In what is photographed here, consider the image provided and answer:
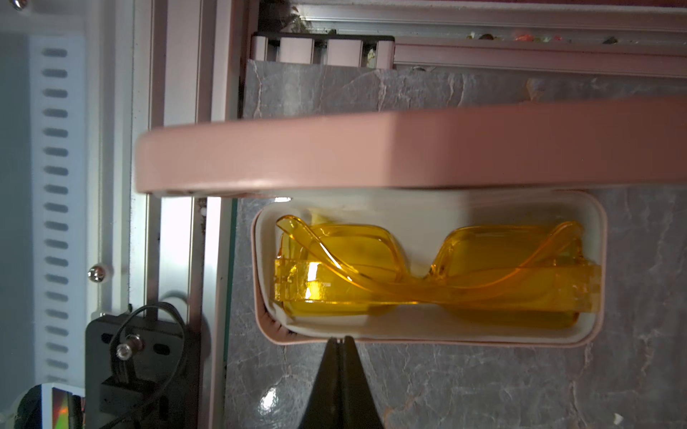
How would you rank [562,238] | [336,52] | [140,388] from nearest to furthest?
[562,238] → [336,52] → [140,388]

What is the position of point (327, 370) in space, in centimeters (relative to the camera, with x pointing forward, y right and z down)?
(7.6, -0.4, 4.7)

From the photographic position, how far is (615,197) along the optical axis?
11.8cm

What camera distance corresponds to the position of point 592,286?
104 mm

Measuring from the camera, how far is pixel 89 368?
0.531 feet

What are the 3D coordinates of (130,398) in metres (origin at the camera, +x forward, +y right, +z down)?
(0.160, -0.140, 0.116)

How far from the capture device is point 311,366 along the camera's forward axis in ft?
0.471

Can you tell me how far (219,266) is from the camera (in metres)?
0.145

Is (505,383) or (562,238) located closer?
(562,238)

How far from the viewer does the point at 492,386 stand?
132 millimetres

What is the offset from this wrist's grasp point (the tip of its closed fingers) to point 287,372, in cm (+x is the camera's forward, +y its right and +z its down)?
(5.0, -3.2, 4.0)

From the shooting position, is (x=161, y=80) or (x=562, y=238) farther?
(x=161, y=80)

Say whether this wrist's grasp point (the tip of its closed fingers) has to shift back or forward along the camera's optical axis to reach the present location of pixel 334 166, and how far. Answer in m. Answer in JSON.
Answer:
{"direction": "back", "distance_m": 0.046}

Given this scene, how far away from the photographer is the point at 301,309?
0.405ft

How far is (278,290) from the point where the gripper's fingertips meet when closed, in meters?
0.042

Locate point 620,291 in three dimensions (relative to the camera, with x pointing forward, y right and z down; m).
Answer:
(0.121, 0.141, 0.037)

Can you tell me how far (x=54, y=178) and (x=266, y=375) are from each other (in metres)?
0.177

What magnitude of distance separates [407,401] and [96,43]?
268 millimetres

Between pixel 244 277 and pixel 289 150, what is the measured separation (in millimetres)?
115

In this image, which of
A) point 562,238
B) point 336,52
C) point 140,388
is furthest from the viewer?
point 140,388

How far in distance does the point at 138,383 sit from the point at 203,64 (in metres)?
0.196

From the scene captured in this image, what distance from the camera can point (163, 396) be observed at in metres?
0.157

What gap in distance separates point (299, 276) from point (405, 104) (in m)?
0.099

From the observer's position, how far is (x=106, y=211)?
5.86 inches

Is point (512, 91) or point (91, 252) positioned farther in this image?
point (91, 252)

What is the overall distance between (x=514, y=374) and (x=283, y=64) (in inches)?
7.95

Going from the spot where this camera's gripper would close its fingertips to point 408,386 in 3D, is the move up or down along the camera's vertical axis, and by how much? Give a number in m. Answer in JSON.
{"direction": "down", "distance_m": 0.042}
